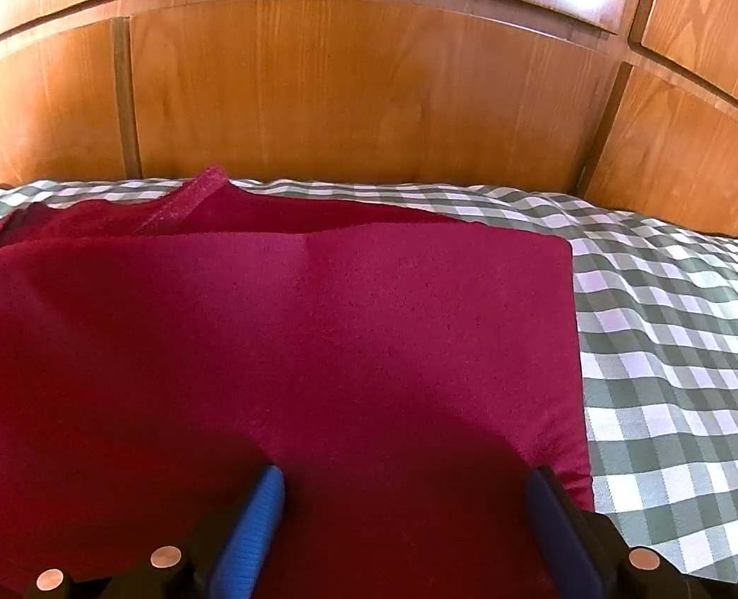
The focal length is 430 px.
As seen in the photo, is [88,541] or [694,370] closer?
[88,541]

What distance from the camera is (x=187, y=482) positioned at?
0.340ft

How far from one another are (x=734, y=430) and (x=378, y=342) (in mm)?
185

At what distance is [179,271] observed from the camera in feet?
0.479

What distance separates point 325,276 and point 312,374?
0.118ft

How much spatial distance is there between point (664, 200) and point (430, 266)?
0.351m

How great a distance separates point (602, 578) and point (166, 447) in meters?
0.114

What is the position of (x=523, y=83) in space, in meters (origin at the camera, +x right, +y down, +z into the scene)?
(0.113, -0.173, 0.293)

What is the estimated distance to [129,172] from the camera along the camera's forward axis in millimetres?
319

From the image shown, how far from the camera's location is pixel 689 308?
219 millimetres

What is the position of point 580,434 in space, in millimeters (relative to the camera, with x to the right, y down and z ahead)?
(67, 41, 120)

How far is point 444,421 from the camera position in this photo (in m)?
0.120

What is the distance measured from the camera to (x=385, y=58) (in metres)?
0.280

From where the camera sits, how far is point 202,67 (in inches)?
10.72

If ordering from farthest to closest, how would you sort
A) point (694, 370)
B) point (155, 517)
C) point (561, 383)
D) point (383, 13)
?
point (383, 13) → point (694, 370) → point (561, 383) → point (155, 517)

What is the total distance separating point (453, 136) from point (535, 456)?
274mm

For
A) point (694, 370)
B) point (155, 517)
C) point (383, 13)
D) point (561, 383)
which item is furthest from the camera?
point (383, 13)

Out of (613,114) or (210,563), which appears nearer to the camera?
(210,563)

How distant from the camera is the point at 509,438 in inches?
4.63

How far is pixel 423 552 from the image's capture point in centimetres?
9.4

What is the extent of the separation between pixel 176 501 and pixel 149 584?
4.2 centimetres

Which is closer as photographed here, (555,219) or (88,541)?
(88,541)

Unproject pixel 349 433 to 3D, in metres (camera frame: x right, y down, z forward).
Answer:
(-0.006, 0.037, 0.117)
